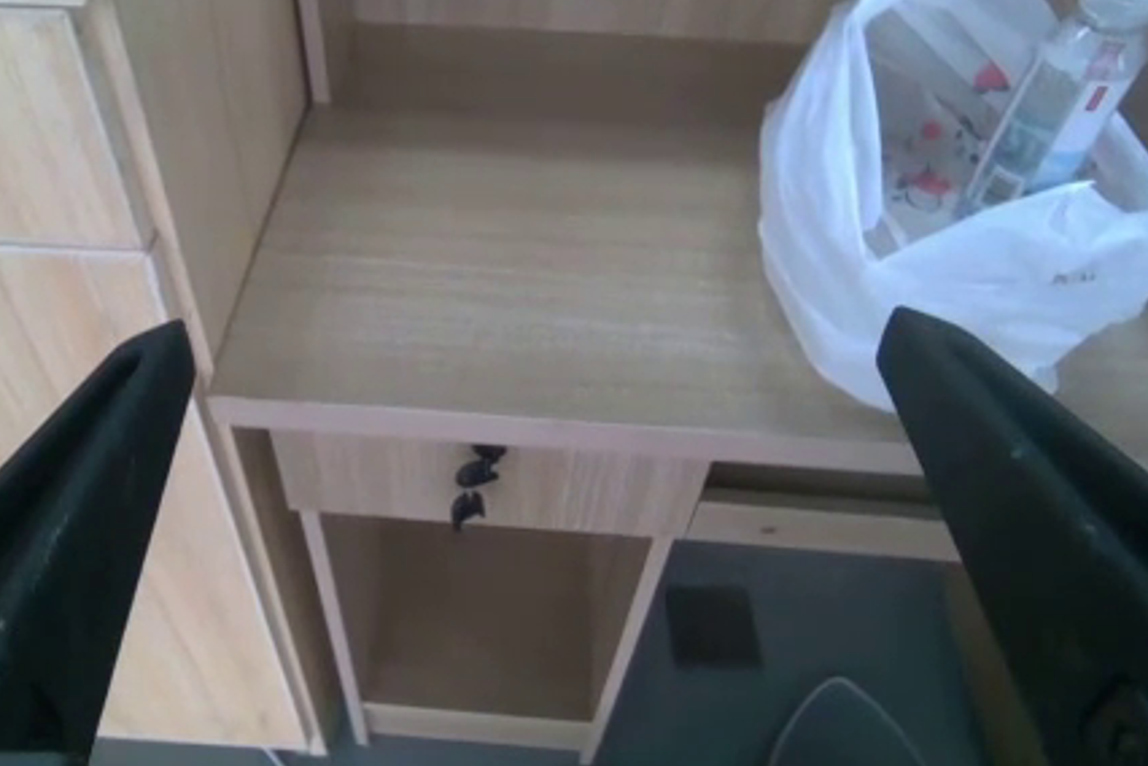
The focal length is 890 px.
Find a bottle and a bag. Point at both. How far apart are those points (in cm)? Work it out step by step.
Bottle: pixel (1087, 66), depth ≈ 49.6 cm
Bag: pixel (1046, 268), depth ≈ 43.7 cm
Offset in the image plane ≈ 13.6 cm
Depth offset = 49.6 − 43.7 = 5.9 cm
Total distance = √(offset in the image plane² + depth offset²) = √(13.6² + 5.9²) = 14.8 cm
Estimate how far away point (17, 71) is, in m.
0.364
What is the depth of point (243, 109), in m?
0.541
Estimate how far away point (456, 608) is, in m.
0.996
